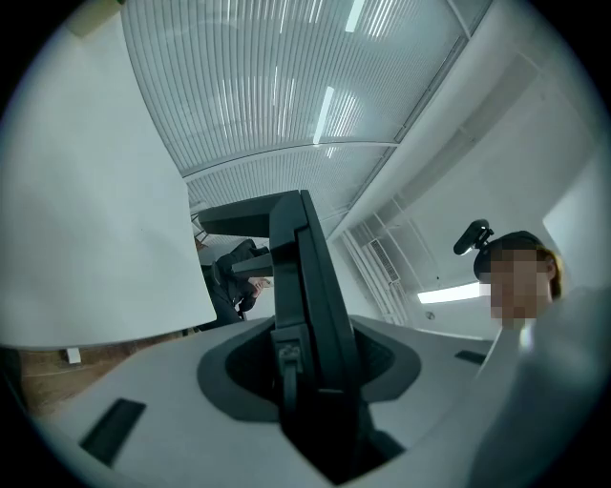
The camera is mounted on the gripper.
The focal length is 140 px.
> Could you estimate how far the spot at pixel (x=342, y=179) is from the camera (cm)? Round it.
About 119cm
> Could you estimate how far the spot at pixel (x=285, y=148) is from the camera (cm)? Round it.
About 64cm
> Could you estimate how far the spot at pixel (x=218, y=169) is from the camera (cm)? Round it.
About 55cm
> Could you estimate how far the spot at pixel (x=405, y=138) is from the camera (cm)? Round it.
About 90cm
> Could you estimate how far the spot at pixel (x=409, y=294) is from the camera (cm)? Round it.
About 234cm
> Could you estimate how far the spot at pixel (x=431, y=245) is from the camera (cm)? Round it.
About 182cm
